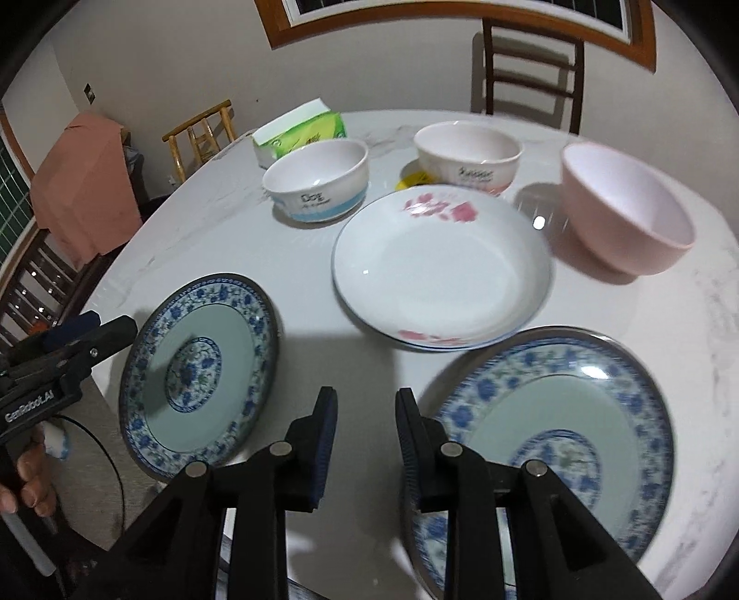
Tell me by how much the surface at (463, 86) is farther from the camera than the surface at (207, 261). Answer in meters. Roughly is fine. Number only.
0.42
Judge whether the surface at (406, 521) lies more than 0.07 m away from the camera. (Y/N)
Y
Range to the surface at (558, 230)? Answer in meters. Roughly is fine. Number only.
0.23
